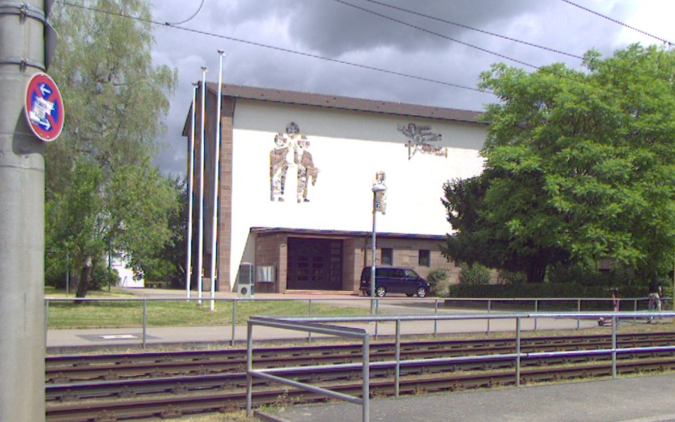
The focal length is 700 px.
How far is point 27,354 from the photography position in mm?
10999

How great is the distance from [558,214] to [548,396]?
20.6m

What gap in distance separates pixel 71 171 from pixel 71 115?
9231mm

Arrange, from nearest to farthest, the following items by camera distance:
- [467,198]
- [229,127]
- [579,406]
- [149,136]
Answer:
[579,406]
[467,198]
[149,136]
[229,127]

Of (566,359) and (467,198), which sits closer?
(566,359)

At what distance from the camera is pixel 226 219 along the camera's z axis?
52.4 metres

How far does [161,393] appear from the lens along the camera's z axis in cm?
863

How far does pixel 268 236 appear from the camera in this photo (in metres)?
47.1

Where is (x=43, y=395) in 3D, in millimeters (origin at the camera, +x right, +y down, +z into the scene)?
(-3680, 2201, 8310)

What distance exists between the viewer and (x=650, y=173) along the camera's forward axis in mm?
27006

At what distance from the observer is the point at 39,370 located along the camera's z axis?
9738mm

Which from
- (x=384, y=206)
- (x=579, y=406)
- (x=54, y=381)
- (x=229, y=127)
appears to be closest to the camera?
(x=579, y=406)

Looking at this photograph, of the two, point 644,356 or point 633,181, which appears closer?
point 644,356

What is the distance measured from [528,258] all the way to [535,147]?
5.35 meters

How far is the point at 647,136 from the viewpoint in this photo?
98.9 ft

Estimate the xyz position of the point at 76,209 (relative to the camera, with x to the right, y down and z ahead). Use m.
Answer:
(-8.35, -0.06, 21.82)

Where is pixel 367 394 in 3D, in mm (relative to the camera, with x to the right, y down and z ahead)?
(373, 2224, 8675)

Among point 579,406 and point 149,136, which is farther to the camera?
point 149,136

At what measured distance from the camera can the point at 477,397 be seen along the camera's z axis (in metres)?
7.58

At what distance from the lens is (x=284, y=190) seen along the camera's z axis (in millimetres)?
54302

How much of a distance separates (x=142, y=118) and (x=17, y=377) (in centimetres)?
2296

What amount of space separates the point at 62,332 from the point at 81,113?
17637mm

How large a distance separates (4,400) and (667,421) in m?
7.31
